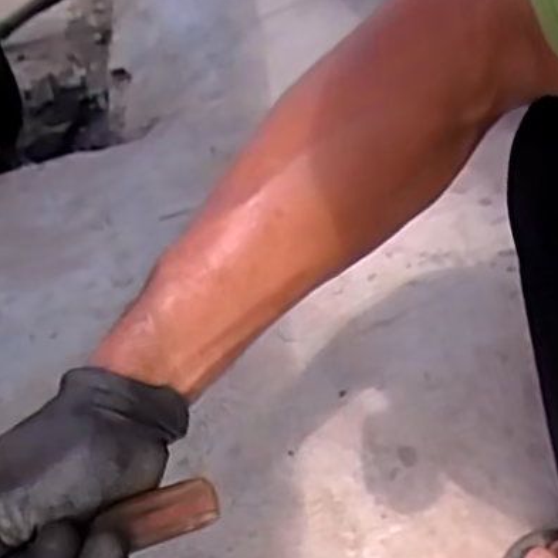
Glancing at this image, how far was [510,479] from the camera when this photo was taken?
2.355ft

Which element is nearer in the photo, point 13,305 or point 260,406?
point 260,406

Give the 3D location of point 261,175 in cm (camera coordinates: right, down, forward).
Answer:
(-0.8, -4.5, 38.8)

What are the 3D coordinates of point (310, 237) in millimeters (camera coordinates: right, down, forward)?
(14, -17, 383)

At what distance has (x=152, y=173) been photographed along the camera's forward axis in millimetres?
1226

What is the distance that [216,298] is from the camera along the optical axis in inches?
14.95

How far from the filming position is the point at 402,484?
28.40 inches

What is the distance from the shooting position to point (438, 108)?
1.229 ft

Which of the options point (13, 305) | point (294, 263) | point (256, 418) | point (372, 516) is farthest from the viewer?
point (13, 305)

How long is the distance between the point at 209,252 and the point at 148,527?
134 mm

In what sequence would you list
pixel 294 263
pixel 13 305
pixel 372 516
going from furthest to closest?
pixel 13 305 > pixel 372 516 > pixel 294 263

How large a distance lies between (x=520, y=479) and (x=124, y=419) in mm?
471

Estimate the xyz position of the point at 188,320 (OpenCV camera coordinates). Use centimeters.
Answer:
(-4.3, 2.0, 37.8)

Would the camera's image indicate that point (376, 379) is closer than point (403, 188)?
No

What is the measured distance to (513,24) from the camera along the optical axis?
35.7 centimetres

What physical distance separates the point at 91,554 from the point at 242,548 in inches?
14.87

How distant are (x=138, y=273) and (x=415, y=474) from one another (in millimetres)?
498

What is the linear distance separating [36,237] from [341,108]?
34.05 inches

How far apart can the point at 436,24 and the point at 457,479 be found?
1.507 feet

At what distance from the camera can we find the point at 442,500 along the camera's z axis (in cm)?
70.4

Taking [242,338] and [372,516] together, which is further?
[372,516]

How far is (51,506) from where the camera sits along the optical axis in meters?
0.335

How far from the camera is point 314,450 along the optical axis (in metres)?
0.764
